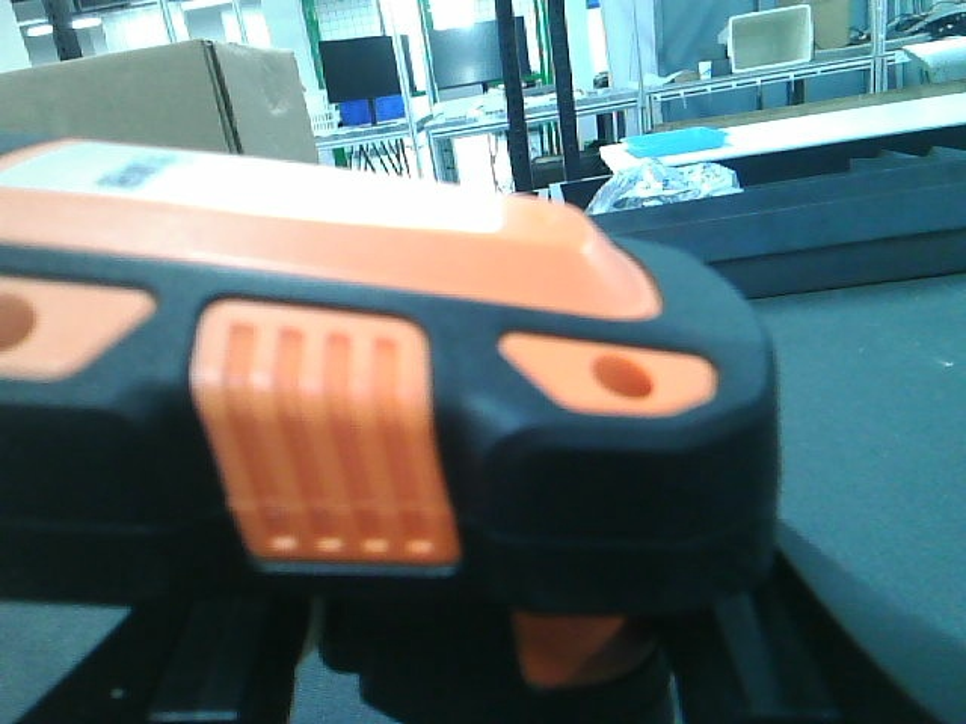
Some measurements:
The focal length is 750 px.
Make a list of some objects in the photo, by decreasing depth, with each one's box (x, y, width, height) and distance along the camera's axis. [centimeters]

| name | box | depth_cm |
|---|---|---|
| clear plastic bag | [587, 158, 154, 58] | 143.6 |
| cardboard box | [0, 41, 318, 122] | 70.0 |

